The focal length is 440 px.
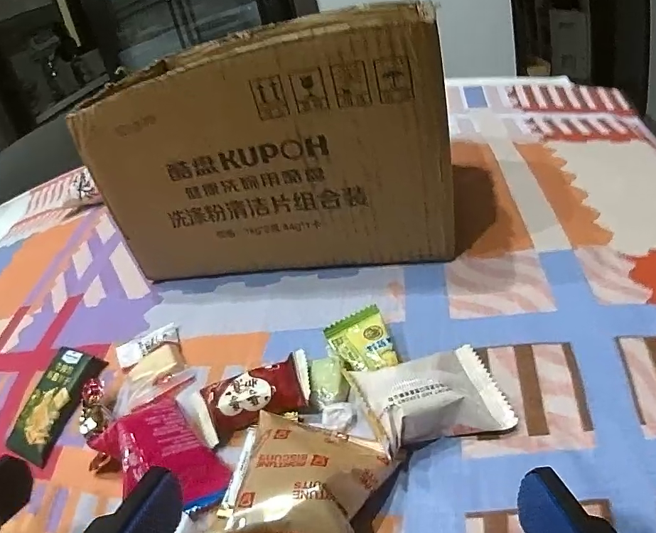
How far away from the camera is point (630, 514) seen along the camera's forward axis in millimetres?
124

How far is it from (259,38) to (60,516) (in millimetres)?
368

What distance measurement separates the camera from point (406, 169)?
0.232 metres

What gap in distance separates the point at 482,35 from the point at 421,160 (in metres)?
1.270

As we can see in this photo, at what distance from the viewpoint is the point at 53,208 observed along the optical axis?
620mm

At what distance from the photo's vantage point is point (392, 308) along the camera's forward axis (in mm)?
250

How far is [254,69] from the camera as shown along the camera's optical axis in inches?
8.22

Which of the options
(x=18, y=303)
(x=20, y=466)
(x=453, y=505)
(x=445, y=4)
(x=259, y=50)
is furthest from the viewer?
(x=445, y=4)

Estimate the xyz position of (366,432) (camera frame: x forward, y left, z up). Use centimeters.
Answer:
(18.9, -1.7, -7.5)

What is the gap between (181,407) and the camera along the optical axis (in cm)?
22.3

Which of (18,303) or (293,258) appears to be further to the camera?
(18,303)

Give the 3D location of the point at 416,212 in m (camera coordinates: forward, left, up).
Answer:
(0.249, -0.050, 0.032)

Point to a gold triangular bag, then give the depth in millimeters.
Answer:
(301,514), 128 millimeters

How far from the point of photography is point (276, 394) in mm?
198

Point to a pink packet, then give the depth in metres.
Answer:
(166, 443), 0.182 metres

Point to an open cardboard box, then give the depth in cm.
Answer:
[287, 166], 24.4 cm

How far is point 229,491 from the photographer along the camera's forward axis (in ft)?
0.563

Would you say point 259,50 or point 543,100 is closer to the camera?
point 259,50

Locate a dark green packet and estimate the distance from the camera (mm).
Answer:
[52, 408], 234 mm

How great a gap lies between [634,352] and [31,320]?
1.563 ft

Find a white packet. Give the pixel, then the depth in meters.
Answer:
[429,401], 0.165 meters

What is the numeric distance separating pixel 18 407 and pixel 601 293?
0.407 meters
